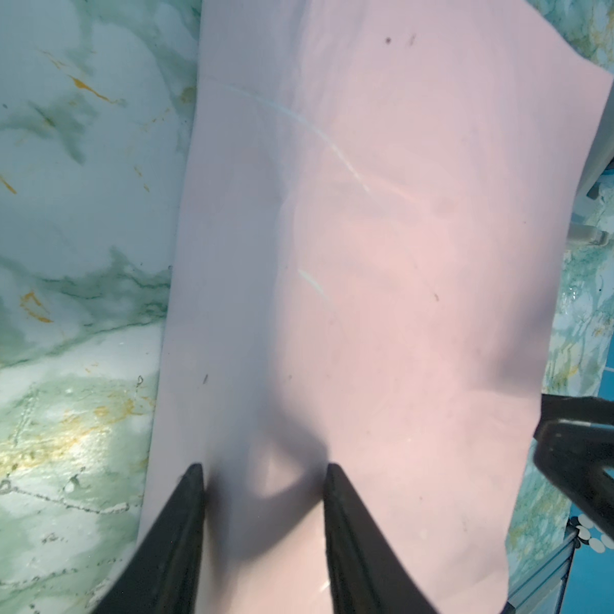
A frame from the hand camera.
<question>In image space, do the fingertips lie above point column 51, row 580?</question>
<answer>yes</answer>
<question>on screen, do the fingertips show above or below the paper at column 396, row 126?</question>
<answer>below</answer>
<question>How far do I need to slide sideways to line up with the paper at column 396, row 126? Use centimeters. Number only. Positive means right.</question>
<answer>3.5</answer>
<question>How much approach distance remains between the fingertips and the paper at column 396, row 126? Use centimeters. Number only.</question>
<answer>3.3</answer>
